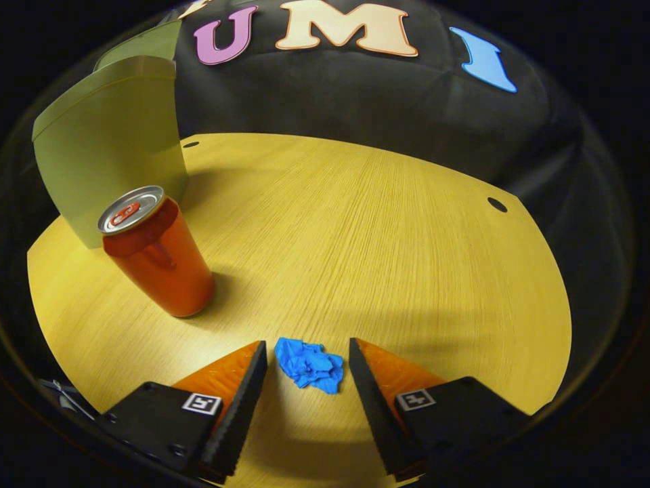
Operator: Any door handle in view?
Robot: No
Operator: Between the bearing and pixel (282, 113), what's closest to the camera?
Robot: Not in this picture
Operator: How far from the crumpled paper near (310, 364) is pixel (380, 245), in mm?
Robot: Approximately 175 millimetres
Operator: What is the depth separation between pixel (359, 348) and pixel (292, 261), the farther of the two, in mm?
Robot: Approximately 97 millimetres
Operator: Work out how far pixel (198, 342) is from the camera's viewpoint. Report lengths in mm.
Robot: Approximately 147 millimetres
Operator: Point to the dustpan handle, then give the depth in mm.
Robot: Can't see any dustpan handle
